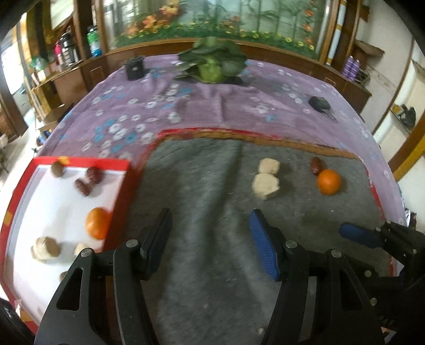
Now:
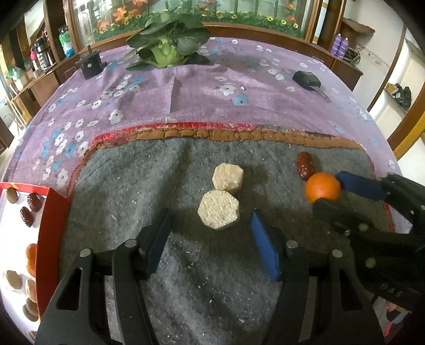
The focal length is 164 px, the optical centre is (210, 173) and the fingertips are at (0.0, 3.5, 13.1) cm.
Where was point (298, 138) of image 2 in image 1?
[311, 148]
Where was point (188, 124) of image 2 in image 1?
[239, 131]
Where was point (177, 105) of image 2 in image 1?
[226, 116]
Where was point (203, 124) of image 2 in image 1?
[249, 132]
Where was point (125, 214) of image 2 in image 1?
[197, 187]
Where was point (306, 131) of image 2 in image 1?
[317, 143]
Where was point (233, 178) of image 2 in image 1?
[273, 166]
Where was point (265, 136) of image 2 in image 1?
[290, 144]
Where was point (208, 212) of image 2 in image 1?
[259, 185]
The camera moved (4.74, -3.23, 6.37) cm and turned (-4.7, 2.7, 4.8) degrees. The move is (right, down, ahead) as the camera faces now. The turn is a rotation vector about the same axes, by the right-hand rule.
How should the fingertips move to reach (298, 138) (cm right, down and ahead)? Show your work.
Match in image 1: (311, 148)
Lens distortion: too large to triangulate
Estimated depth ≈ 16.3 cm
Right of the camera ≈ 9.9 cm
Down from the camera ≈ -4.0 cm
Offset = (right, down, depth) - fingertips = (9.9, -4.0, 16.3) - (0.0, 3.5, 13.1) = (9.9, -7.5, 3.2) cm
Is that point where the fingertips would close? no
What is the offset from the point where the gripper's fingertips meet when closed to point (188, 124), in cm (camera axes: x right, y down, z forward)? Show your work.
Match in image 1: (239, 131)
Lens distortion: small
Corrected for the turn = (239, 131) rotated by (4.7, -2.7, -4.8) degrees = (227, 115)
Disparity in x = 227 - 188 = 39 px
Pixels from centre = 227 - 210 = 17 px
Depth = (focal length * move right - pixels from centre * move ahead) / disparity = (164 * 4.74 - 17 * 6.37) / 39 = (777.36 - 108.29) / 39 = 669.07 / 39 = 17.2 cm
Right of the camera ≈ -2.4 cm
Down from the camera ≈ -5.3 cm
Offset = (right, down, depth) - fingertips = (-2.4, -5.3, 17.2) - (0.0, 3.5, 13.1) = (-2.4, -8.8, 4.1) cm
Is that point where the fingertips would close? no
